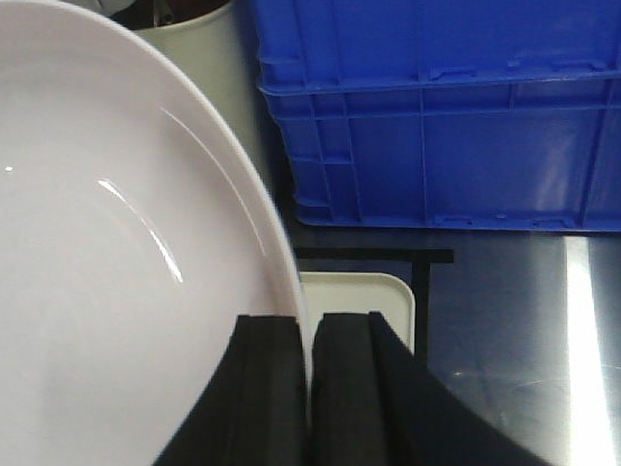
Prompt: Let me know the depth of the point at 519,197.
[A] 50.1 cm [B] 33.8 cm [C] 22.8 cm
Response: [A]

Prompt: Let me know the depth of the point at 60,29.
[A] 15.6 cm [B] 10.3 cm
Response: [A]

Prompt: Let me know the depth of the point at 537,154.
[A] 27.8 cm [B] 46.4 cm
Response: [B]

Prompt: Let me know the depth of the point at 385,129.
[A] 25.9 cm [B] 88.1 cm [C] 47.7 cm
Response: [C]

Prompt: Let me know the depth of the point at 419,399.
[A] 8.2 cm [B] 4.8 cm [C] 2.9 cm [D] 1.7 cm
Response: [A]

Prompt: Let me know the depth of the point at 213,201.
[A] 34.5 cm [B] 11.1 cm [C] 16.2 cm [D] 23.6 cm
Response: [C]

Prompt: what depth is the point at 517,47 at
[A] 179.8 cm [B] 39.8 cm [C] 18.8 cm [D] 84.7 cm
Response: [B]

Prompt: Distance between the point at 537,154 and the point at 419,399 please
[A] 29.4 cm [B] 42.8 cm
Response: [B]

